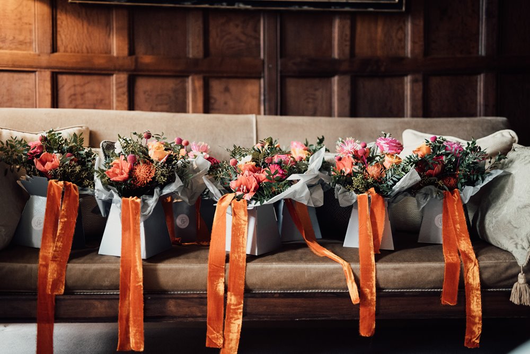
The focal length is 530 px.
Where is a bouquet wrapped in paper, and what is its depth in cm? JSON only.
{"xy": [449, 215], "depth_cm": 173.0}
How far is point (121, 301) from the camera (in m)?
1.55
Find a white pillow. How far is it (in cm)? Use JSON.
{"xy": [484, 143], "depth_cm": 194.6}
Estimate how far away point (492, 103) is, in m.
2.80
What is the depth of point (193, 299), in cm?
157.5
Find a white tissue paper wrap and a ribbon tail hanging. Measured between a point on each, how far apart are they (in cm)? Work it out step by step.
White tissue paper wrap: pixel (295, 191), depth ≈ 163.1 cm
Ribbon tail hanging: pixel (217, 275), depth ≈ 155.7 cm
Difference across the image ≈ 33.5 cm
Depth difference = 163.1 - 155.7 = 7.4 cm
Total distance = sqrt(difference across the image^2 + depth difference^2) = sqrt(33.5^2 + 7.4^2) = 34.3 cm
